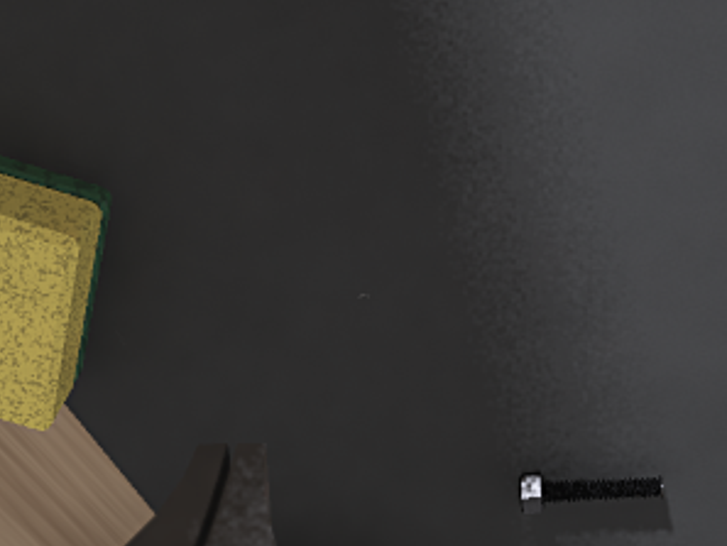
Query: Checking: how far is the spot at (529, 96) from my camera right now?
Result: 9.8 inches.
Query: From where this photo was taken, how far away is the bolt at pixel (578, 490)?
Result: 11.7 inches.
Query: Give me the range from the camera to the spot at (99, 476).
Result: 12.9 inches.
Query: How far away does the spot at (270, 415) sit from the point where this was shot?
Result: 12.0 inches.
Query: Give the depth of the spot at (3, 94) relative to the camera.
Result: 10.5 inches.
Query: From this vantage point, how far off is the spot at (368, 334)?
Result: 11.3 inches.
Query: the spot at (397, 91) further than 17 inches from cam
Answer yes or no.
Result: No.
